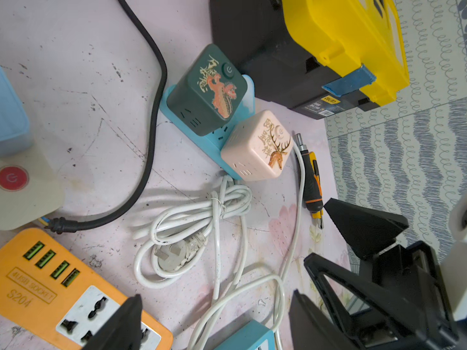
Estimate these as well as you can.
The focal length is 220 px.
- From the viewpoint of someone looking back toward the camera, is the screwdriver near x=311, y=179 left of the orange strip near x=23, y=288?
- Yes
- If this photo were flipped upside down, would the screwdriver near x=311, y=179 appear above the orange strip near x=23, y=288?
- No
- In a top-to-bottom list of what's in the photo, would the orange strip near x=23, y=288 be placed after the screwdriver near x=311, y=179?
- Yes
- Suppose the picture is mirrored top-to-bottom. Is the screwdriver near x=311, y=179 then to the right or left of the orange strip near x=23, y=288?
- Right
